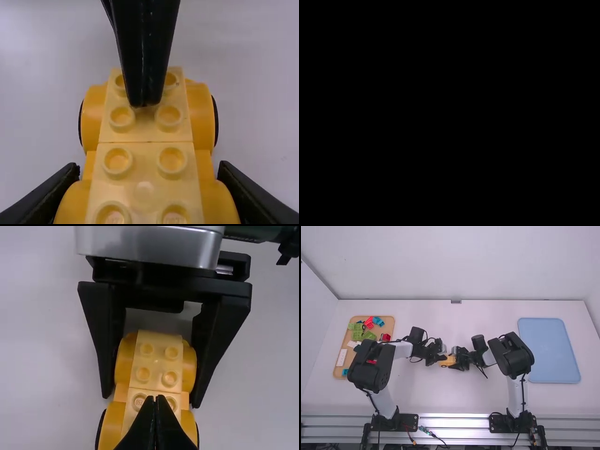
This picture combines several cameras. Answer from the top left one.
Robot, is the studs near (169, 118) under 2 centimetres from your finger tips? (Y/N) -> N
